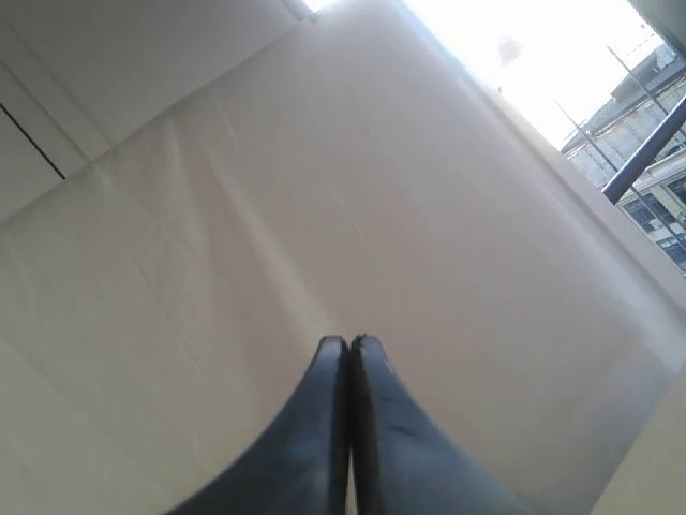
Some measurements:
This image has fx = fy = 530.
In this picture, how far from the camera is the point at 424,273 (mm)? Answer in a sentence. The point at 424,273 lies at roughly 862 millimeters from the camera.
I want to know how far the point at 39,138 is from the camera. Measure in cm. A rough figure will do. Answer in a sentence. The point at 39,138 is at a depth of 79 centimeters.
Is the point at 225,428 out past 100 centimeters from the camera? No
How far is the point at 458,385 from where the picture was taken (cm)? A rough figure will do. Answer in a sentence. The point at 458,385 appears at a camera distance of 82 centimeters.
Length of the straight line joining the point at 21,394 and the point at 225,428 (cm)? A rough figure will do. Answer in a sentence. Between the point at 21,394 and the point at 225,428, the distance is 26 centimeters.
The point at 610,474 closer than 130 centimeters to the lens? Yes
